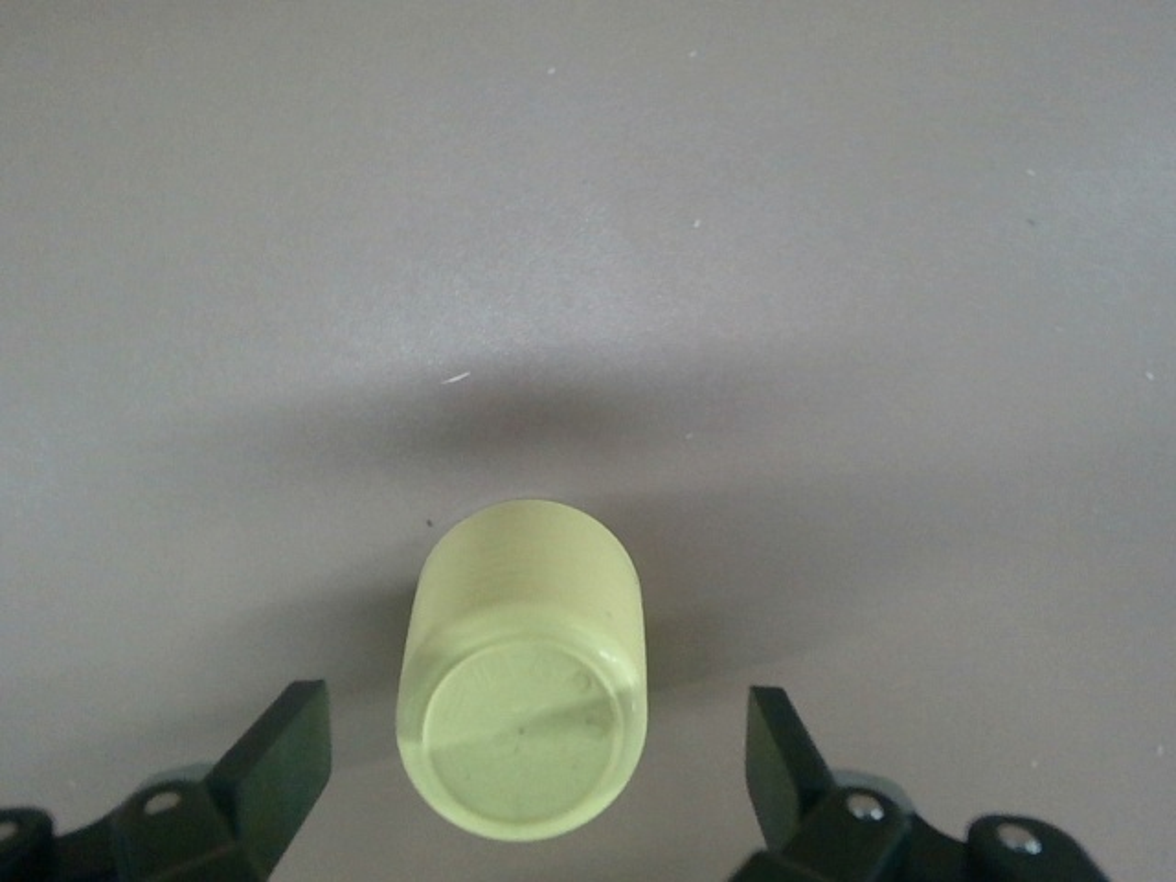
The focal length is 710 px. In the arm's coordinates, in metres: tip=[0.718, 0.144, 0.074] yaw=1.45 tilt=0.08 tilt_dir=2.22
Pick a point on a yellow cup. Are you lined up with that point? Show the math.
Yellow cup: at (520, 708)
Going straight down, the gripper lands at: (545, 702)
Error right in the picture ≈ -0.005 m
Error up in the picture ≈ 0.002 m
Picture right, in the arm's axes = (cos(yaw), sin(yaw)) = (cos(1.45), sin(1.45)) = (0.121, 0.993)
Picture up, in the arm's axes = (-sin(yaw), cos(yaw)) = (-0.993, 0.121)
Move = error right × picture right + error up × picture up = -0.005 × (0.121, 0.993) + 0.002 × (-0.993, 0.121) = (-0.003, -0.005) m
Goal = tip + move = (0.718, 0.144) + (-0.003, -0.005) = (0.715, 0.139) m
Length of the move = √((-0.003)² + (-0.005)²) = 0.006 m
Lined up (within 0.02 m)? 0.006 < 0.02, so yes
